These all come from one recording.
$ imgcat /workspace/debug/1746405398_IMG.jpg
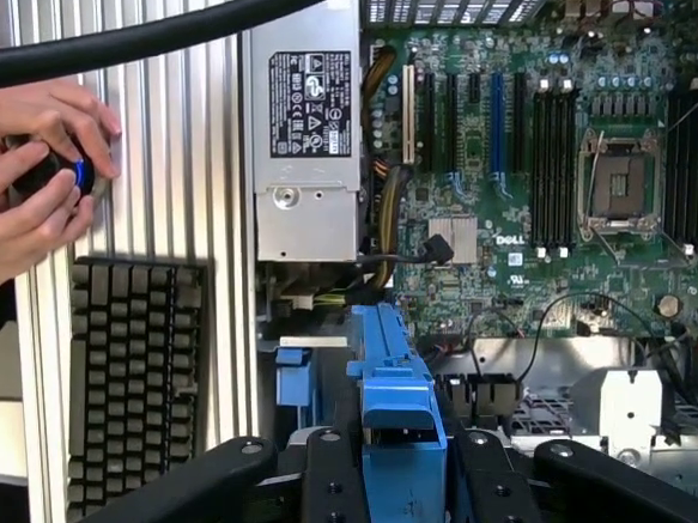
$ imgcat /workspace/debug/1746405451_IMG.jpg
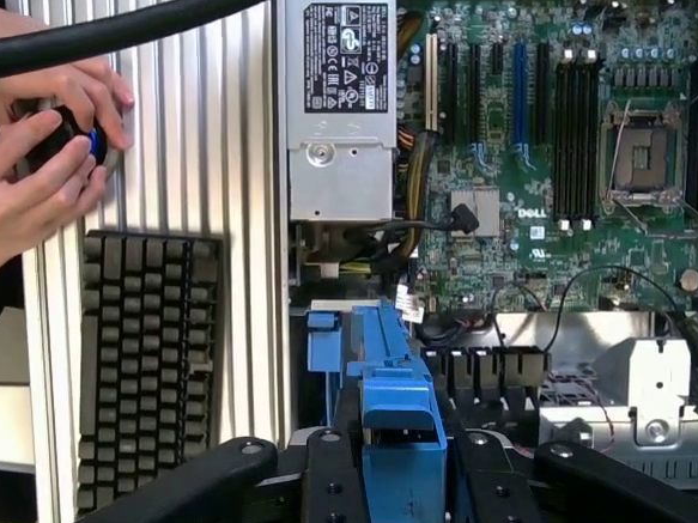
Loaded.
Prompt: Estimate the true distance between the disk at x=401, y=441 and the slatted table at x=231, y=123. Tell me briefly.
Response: Estimated: 0.405 m.

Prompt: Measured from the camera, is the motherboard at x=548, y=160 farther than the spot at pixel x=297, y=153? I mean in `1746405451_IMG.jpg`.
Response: yes

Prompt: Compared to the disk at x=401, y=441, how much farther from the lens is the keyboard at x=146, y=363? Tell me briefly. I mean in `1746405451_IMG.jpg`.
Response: Something like 0.320 m.

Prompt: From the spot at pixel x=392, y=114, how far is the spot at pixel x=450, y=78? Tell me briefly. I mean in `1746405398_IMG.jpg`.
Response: About 0.061 m, straight-line.

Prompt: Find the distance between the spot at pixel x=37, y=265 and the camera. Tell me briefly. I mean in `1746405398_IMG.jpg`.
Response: 0.479 m.

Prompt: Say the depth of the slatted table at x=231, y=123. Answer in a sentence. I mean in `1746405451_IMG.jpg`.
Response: It's about 0.456 m away.

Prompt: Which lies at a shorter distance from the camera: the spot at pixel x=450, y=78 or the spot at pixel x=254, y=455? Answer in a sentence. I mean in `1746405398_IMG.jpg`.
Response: The spot at pixel x=254, y=455 is in front.

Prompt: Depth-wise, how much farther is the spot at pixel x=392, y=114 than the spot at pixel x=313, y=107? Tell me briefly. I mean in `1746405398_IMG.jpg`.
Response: 0.143 m farther.

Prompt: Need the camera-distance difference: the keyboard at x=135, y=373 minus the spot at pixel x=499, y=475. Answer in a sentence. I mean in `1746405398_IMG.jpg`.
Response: The gap is 0.363 m.

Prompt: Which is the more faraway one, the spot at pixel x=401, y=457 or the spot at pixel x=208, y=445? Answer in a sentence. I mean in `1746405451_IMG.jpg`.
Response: The spot at pixel x=208, y=445 is the more distant one.

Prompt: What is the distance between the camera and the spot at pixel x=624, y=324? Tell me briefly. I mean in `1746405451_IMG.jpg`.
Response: Close to 0.457 m.

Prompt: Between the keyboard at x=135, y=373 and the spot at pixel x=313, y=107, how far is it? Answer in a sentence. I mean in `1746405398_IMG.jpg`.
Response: I'd say 0.318 m.

